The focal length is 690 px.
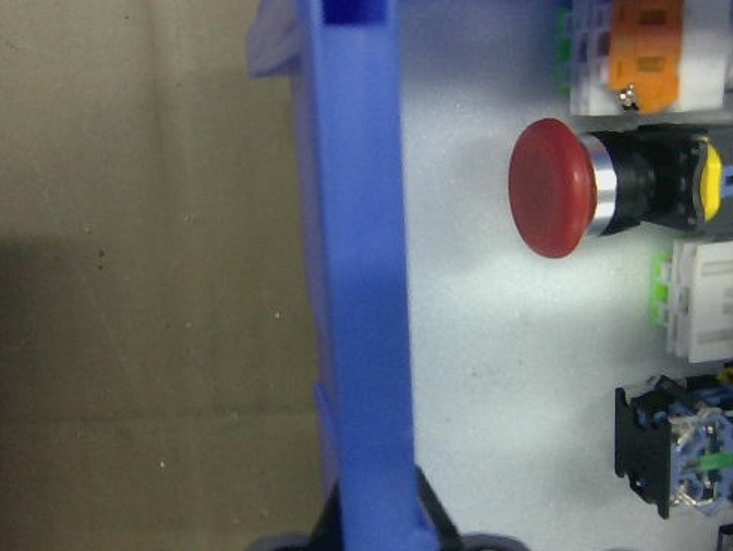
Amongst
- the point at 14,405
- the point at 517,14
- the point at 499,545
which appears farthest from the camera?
the point at 14,405

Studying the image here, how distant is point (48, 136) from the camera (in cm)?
26.8

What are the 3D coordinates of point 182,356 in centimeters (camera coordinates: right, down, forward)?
(-7.9, 3.5, 29.4)

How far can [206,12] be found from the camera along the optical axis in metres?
0.26

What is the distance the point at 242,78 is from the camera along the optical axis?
0.27 metres

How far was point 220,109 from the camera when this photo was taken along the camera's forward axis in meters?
0.27

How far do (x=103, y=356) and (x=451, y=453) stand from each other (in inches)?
6.01

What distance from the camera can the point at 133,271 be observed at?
28.4 cm

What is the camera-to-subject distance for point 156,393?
29.8 cm

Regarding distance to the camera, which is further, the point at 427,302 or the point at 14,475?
the point at 14,475

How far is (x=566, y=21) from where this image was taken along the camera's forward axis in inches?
10.02

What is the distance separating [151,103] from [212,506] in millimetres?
180

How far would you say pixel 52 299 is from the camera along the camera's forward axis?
284mm

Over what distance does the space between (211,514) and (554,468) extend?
154 mm

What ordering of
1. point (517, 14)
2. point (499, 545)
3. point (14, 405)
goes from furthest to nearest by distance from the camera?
point (14, 405) → point (517, 14) → point (499, 545)

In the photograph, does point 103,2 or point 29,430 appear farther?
point 29,430

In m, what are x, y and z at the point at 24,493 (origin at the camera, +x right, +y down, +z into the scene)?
(-0.154, 0.098, 0.305)

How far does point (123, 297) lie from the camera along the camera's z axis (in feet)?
0.94

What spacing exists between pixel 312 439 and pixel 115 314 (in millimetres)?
102

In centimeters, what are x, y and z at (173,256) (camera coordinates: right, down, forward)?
(-8.0, -0.8, 28.4)

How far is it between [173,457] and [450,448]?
12.2 cm

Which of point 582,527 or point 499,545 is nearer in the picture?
point 499,545

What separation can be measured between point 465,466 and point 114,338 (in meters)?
0.16
